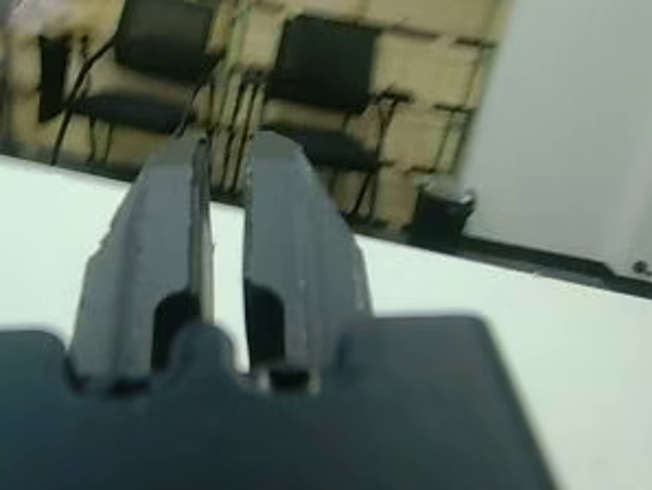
In camera coordinates, the spot at pixel 541,222 has a depth of 9.8 feet.
The depth of the spot at pixel 650,250 is 9.6 feet.
The distance from the spot at pixel 375,33 to the spot at pixel 541,222 is 3.6 feet.
Measured from the camera, the spot at pixel 311,110 is 9.2 feet away.
The estimated depth of the spot at pixel 534,235 from the camera is 9.8 feet.
The distance separating the spot at pixel 88,130 and the spot at pixel 311,110 is roughly 3.4 feet.
The spot at pixel 230,156 lies at roughly 9.3 feet from the camera.
